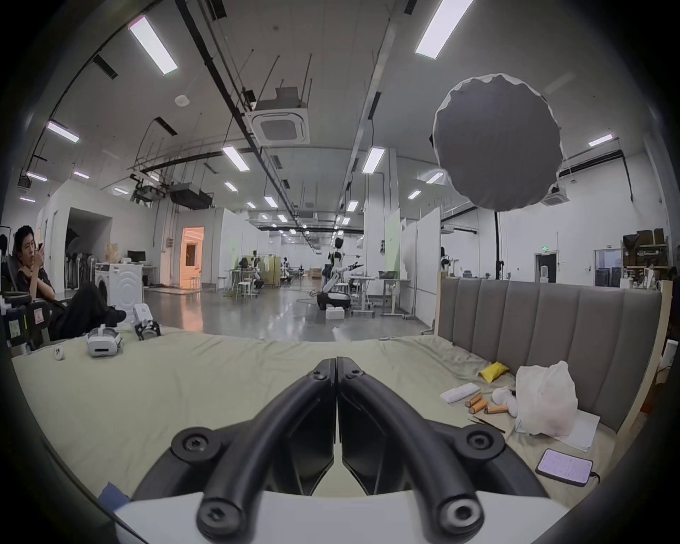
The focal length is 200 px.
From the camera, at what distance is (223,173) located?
601.4cm

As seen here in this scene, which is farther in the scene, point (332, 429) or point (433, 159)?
point (433, 159)

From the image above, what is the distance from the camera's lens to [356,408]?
6.9cm

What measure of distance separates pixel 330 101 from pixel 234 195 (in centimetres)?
514.4

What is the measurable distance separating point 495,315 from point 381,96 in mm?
5045

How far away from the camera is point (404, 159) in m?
6.07

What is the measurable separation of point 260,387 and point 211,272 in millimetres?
6935

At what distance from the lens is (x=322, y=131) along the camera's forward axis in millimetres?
4822

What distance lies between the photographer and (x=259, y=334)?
260.0 centimetres

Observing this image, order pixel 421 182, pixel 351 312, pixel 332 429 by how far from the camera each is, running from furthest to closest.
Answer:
pixel 421 182 > pixel 351 312 > pixel 332 429

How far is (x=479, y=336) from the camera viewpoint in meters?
0.73

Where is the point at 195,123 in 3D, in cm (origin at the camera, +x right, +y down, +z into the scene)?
(-394.1, -406.6, 349.8)

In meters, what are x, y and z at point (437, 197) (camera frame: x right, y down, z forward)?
(3.963, -3.091, 7.273)

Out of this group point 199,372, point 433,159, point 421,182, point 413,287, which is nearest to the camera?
point 199,372

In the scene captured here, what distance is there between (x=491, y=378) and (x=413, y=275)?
3.21m

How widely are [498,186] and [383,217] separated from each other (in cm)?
528.6

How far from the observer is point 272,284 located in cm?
667.6

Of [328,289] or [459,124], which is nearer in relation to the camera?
[459,124]

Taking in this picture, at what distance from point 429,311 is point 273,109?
3950 mm

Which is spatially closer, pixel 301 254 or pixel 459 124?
pixel 459 124

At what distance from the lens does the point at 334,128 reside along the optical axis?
4683mm

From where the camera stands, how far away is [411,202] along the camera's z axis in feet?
23.50

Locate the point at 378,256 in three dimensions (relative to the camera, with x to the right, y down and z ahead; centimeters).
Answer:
(112.2, -46.3, 585.2)
